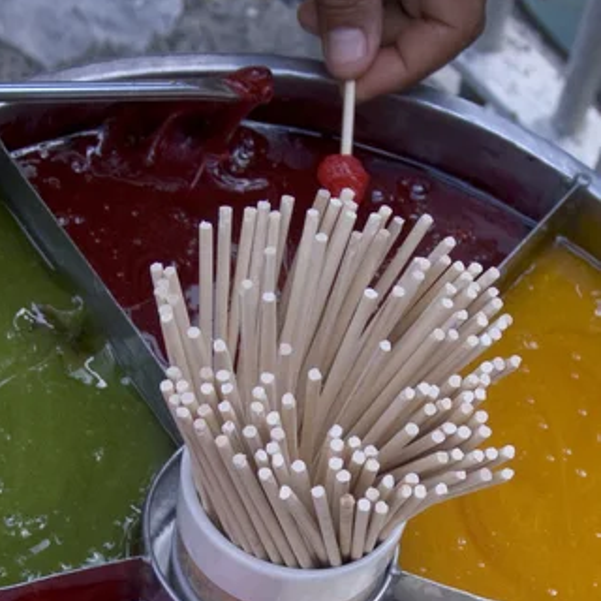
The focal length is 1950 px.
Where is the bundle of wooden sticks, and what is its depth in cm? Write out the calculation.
Position in the image: (331, 380)
Endpoints: (316, 200), (350, 560)
Span in pixels = √((350 − 316)² + (560 − 200)²) = 362 px
True span ≈ 11.5 cm
Distance from the camera = focal length × true span ÷ span in pixels = 1950 × 11.5 ÷ 362 = 61.9 cm
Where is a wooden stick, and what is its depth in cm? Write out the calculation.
Position in the image: (241, 278)
Endpoints: (231, 359), (250, 209)
Span in pixels = √((250 − 231)² + (359 − 209)²) = 151 px
True span ≈ 4.8 cm
Distance from the camera = focal length × true span ÷ span in pixels = 1950 × 4.8 ÷ 151 = 62.0 cm
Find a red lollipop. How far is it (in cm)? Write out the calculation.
Position in the image: (344, 160)
Endpoints: (340, 194), (352, 81)
Span in pixels = √((352 − 340)² + (194 − 81)²) = 114 px
True span ≈ 4.5 cm
Distance from the camera = focal length × true span ÷ span in pixels = 1950 × 4.5 ÷ 114 = 77.0 cm
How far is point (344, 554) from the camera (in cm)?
65.2
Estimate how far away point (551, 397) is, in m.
0.78
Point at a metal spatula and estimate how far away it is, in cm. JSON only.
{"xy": [111, 91], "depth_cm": 76.9}
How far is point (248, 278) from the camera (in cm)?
61.9
